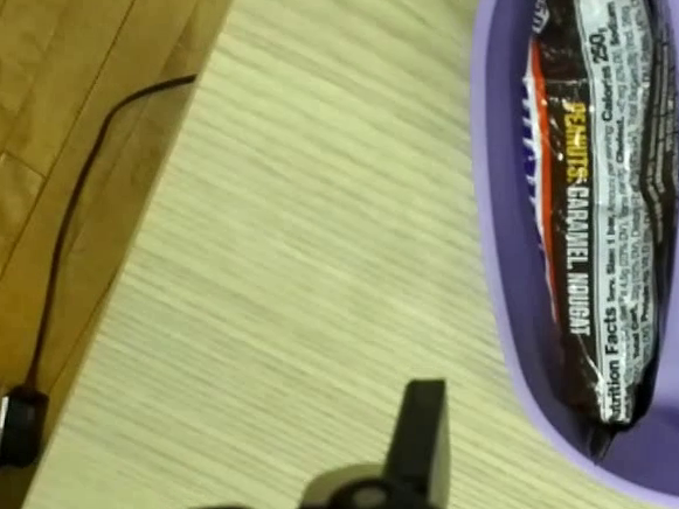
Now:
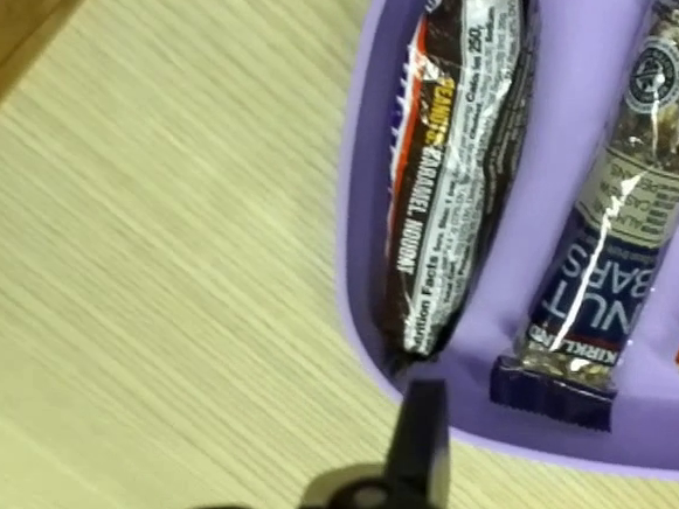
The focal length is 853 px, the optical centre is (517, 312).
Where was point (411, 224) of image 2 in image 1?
[575, 278]
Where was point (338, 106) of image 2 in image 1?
[461, 171]
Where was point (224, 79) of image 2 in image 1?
[336, 176]
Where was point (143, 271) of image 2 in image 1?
[301, 401]
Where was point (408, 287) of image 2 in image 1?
[589, 350]
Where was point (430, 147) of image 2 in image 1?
[575, 186]
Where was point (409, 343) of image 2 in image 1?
[606, 414]
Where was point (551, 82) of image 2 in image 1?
out of view
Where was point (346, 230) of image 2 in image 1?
[505, 304]
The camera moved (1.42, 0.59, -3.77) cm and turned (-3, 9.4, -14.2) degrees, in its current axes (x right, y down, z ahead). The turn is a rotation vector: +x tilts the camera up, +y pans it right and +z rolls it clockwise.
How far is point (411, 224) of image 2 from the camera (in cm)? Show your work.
In image 1: (575, 278)
Lens distortion: small
Corrected for the turn = (575, 278) rotated by (3, -9.4, 14.2) degrees = (448, 231)
Disparity in x = 448 - 411 = 37 px
Pixels from centre = 448 - 517 = -69 px
Depth = (focal length * move right - pixels from centre * move ahead) / disparity = (853 * 1.42 - (-69) * (-3.77)) / 37 = (1211.26 - 260.13) / 37 = 951.13 / 37 = 25.7 cm
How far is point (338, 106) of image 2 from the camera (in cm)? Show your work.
In image 1: (461, 171)
Lens distortion: small
Corrected for the turn = (461, 171) rotated by (3, -9.4, 14.2) degrees = (361, 94)
Disparity in x = 361 - 338 = 23 px
Pixels from centre = 361 - 517 = -156 px
Depth = (focal length * move right - pixels from centre * move ahead) / disparity = (853 * 1.42 - (-156) * (-3.77)) / 23 = (1211.26 - 588.12) / 23 = 623.14 / 23 = 27.1 cm
